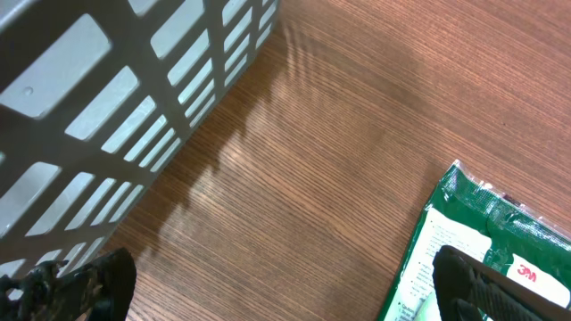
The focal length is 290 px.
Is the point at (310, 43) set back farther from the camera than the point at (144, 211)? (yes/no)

Yes.

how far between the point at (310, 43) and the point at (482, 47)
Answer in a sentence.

The vector from the point at (310, 43) to the point at (482, 47) has a length of 17.2 cm.

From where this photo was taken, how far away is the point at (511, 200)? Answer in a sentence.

In this image, the depth of the point at (511, 200) is roughly 24.6 cm.

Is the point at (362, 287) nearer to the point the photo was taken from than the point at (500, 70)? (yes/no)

Yes.

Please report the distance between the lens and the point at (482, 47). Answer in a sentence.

From the look of it, the point at (482, 47) is 28.2 cm from the camera.

